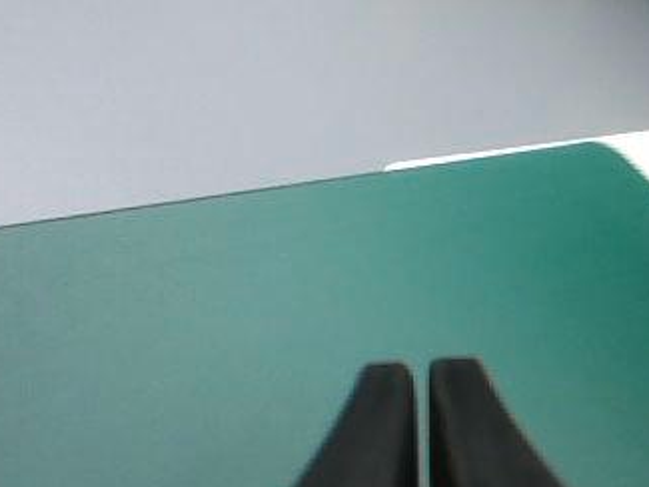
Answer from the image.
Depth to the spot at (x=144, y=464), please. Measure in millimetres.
524
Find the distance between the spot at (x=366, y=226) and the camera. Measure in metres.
0.742
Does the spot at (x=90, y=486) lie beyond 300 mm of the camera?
yes
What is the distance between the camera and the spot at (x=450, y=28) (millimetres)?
3247
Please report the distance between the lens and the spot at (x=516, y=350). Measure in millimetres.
693
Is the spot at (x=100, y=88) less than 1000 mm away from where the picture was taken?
no
